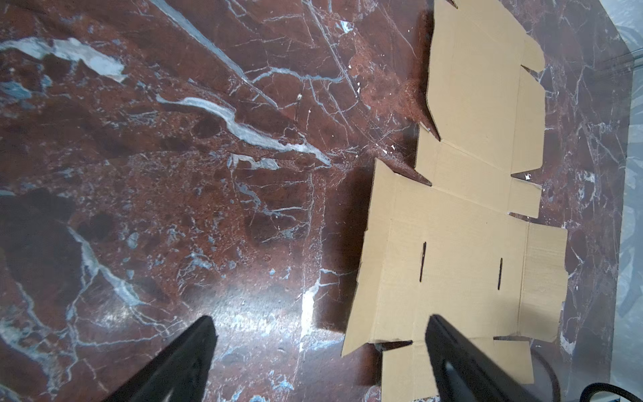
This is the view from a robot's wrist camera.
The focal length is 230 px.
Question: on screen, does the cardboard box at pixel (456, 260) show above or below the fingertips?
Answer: above

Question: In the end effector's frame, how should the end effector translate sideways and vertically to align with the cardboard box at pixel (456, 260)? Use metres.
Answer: right: 0.156, down: 0.087

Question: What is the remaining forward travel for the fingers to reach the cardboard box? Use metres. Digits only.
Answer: 0.138

